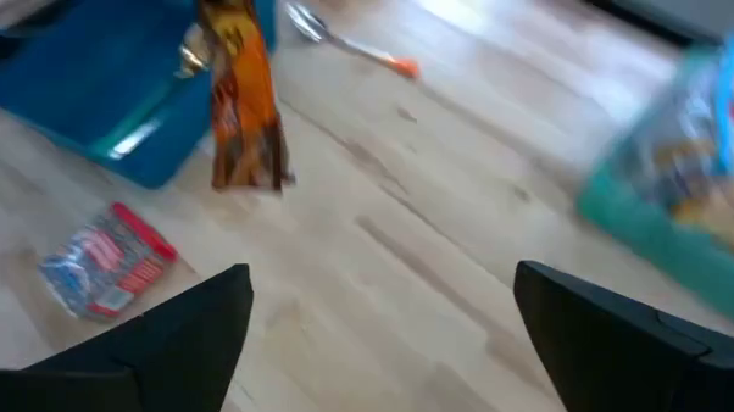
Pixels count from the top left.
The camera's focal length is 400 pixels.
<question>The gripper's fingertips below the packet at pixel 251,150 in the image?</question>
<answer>Yes.</answer>
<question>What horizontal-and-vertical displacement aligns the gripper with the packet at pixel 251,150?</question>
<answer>Left: 66mm and up: 15mm.</answer>
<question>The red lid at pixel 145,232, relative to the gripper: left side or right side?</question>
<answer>Left.</answer>
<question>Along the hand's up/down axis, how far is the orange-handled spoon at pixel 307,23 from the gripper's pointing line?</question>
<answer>Up: 105mm.</answer>
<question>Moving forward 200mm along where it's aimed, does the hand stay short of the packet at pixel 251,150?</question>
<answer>No.</answer>
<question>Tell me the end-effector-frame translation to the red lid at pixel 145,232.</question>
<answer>Left: 188mm, down: 73mm and forward: 212mm.</answer>
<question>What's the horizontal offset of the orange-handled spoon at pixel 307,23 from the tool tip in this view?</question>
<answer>Left: 67mm.</answer>
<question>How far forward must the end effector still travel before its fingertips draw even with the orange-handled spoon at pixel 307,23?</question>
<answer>415mm.</answer>
